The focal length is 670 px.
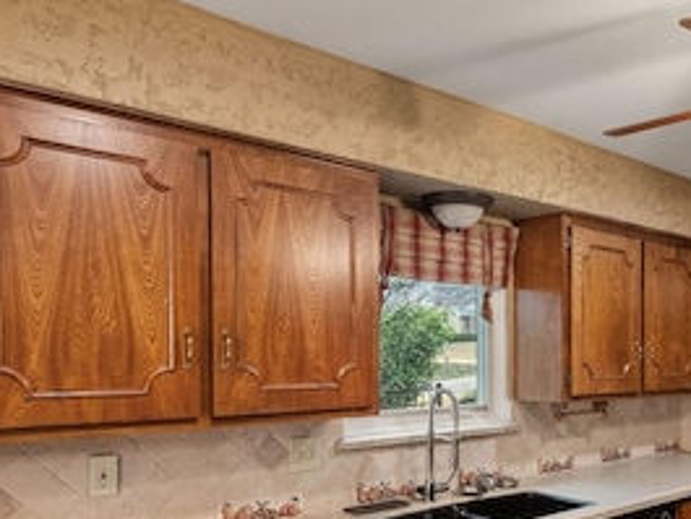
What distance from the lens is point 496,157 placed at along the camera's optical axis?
267 centimetres

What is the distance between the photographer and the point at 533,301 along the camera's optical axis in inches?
118

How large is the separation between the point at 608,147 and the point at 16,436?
2.56m

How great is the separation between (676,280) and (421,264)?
5.02 feet

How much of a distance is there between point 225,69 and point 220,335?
769 mm

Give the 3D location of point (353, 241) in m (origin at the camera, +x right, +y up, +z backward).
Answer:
(0.05, 0.05, -2.29)

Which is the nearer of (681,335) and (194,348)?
(194,348)

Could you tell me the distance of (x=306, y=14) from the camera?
7.01ft

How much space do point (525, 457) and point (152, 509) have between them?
1.66 meters

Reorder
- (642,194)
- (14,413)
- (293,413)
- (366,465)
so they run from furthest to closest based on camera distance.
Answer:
(642,194)
(366,465)
(293,413)
(14,413)

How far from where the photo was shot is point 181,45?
2123 mm

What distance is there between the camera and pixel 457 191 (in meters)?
2.64

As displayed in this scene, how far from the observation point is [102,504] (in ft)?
6.93

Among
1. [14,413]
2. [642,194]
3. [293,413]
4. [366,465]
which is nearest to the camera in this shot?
[14,413]

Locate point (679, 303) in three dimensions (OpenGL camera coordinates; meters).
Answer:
(1.79, -0.22, -3.31)

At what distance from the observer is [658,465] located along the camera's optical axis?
3205mm

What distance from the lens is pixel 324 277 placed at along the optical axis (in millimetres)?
2215

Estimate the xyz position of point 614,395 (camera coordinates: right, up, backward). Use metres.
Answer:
(1.28, -0.63, -2.94)

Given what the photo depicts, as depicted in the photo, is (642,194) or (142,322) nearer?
(142,322)

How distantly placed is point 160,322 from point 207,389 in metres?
0.23

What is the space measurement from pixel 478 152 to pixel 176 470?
1561 millimetres

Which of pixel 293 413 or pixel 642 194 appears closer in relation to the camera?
pixel 293 413

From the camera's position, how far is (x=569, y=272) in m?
2.89
